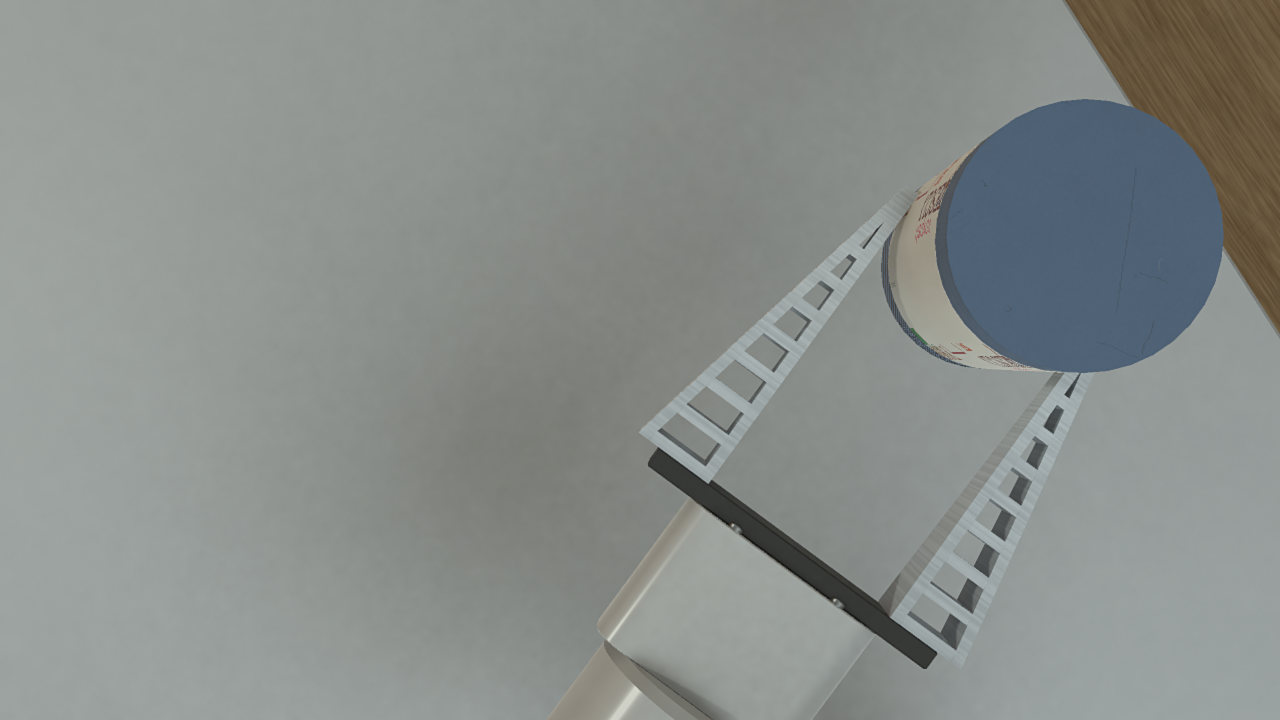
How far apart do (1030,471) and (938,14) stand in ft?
0.99

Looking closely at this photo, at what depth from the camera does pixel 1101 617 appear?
595 millimetres

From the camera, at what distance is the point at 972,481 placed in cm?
39.3

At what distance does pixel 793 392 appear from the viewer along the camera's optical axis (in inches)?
23.98

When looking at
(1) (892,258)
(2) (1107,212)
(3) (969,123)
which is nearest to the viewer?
(2) (1107,212)

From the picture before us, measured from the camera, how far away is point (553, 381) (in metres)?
0.61

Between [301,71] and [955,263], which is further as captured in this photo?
[301,71]

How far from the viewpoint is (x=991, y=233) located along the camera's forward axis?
309 millimetres

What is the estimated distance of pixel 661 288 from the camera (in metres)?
0.62

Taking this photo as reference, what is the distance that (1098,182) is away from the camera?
1.012ft

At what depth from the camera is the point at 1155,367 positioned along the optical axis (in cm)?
60.1

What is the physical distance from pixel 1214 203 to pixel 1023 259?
0.04 m

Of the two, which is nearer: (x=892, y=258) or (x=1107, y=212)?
(x=1107, y=212)

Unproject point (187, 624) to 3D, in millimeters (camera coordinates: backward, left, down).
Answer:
(-616, 199, 116)

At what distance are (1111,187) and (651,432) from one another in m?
0.14

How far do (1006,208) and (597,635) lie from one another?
0.35 metres

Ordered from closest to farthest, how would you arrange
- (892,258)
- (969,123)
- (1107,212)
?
(1107,212)
(892,258)
(969,123)

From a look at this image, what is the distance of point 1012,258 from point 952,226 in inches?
0.59

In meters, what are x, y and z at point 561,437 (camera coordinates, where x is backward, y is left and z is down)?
(-0.613, 0.034, 0.034)

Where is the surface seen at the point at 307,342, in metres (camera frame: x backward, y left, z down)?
(-0.623, 0.148, -0.008)

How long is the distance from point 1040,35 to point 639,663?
14.60 inches

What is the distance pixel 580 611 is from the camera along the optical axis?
607 millimetres
